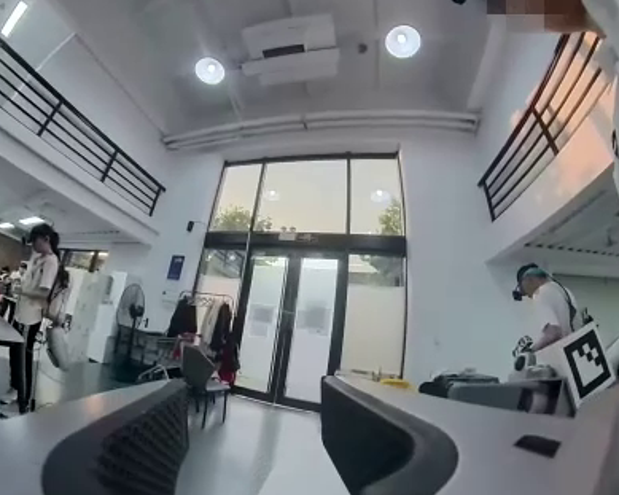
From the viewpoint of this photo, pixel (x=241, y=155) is 4620mm away.
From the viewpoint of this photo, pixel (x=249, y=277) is 3842mm away.
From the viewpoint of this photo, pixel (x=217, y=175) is 4456mm away.
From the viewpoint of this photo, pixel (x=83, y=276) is 3414mm away.
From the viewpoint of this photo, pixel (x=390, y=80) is 4103mm away.
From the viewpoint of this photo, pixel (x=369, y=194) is 4146mm away.
